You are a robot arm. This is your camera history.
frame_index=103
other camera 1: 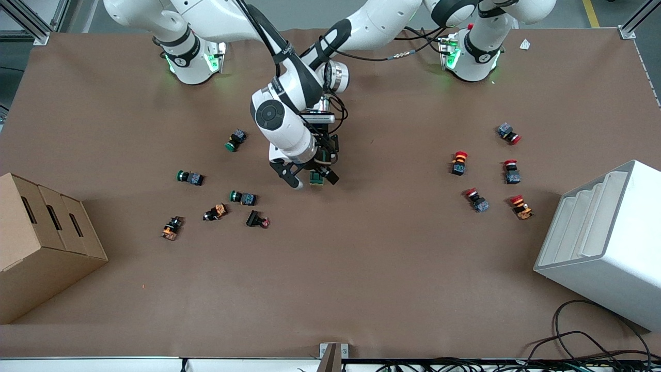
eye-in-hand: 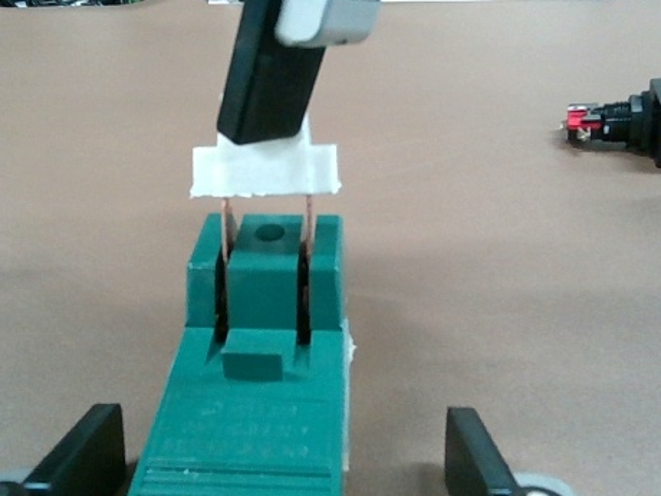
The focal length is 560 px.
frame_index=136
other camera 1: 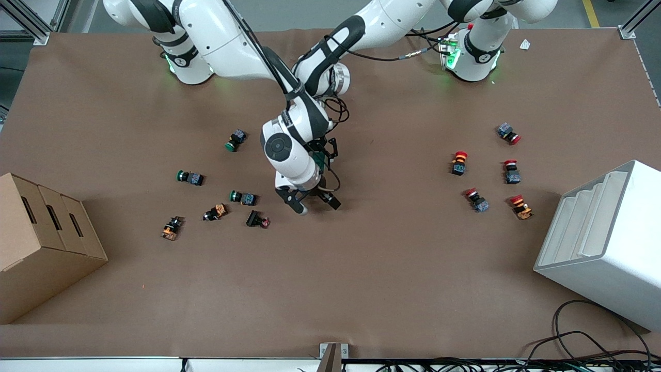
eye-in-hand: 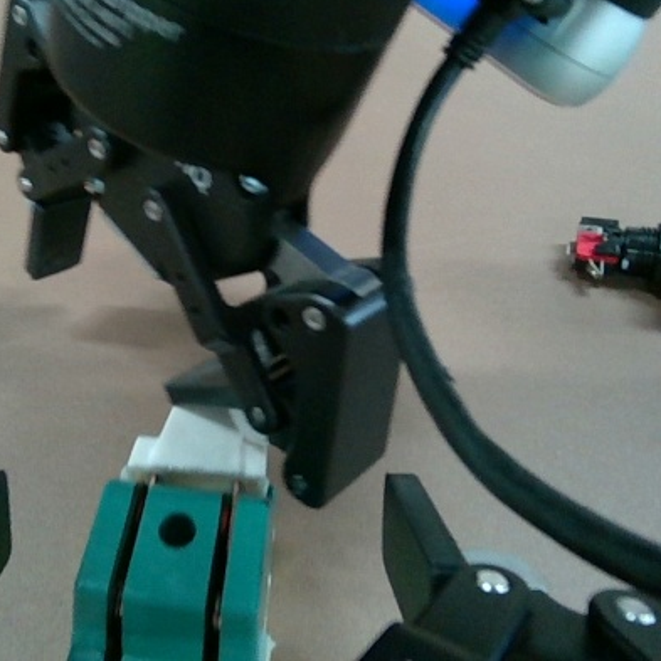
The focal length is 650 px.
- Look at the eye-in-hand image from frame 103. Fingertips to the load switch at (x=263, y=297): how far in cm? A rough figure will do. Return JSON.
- {"answer_cm": 5}
